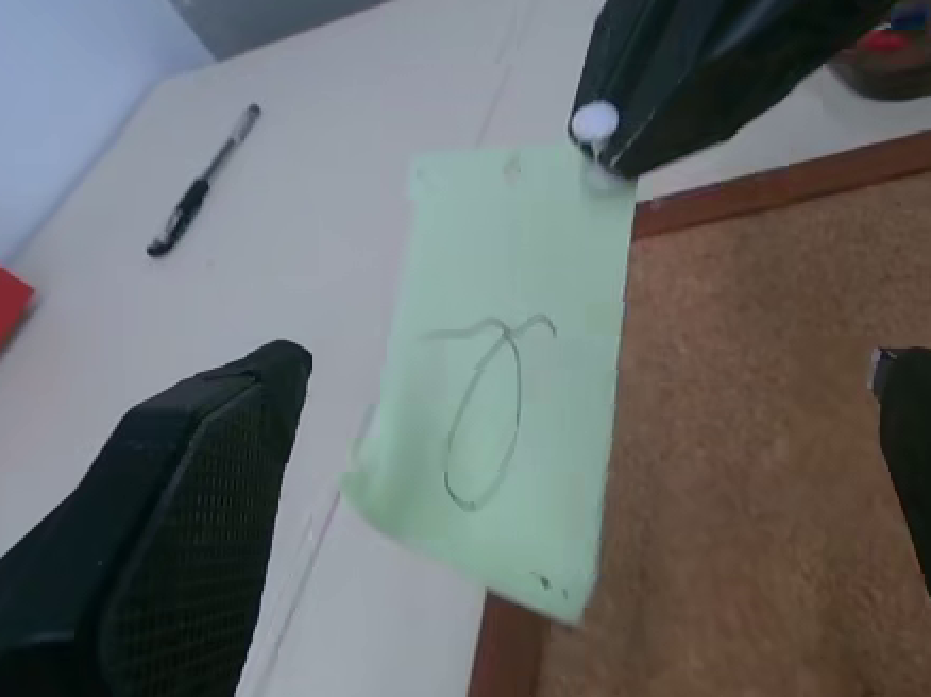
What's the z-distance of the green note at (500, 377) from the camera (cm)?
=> 13.7 centimeters
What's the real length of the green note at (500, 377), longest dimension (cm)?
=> 6.9 centimeters
